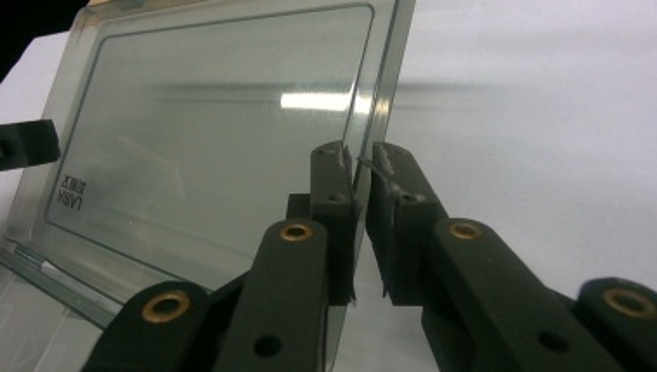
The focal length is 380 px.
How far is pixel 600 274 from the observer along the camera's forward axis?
107 millimetres

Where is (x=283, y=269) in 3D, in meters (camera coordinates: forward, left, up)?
(0.067, 0.008, -0.015)

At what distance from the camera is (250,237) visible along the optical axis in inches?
6.03

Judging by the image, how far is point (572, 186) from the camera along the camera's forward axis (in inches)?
4.71

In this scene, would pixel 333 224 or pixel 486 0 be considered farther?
pixel 486 0

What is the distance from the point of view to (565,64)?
0.138 metres

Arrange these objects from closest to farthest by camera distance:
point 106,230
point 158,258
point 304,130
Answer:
point 304,130, point 158,258, point 106,230

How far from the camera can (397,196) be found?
84mm

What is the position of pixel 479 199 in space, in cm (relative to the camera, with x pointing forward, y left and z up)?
(13.1, -5.3, -0.5)

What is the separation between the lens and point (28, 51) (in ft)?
1.368

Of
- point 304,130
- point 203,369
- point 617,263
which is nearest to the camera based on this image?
point 203,369

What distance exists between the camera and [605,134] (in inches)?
4.80

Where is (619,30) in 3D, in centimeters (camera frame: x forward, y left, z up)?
(13.4, -10.5, 5.6)

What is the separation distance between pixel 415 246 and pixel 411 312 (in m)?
0.051

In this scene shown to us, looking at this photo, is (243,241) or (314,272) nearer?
(314,272)

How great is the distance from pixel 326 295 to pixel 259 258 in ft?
0.048

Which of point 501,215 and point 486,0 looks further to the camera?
point 486,0

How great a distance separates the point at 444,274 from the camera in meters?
0.071

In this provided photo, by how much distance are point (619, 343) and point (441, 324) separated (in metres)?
0.030

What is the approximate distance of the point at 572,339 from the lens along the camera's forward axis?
0.051m

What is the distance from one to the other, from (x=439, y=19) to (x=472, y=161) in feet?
0.255

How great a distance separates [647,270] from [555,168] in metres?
0.038

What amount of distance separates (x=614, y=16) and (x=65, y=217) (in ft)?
0.916
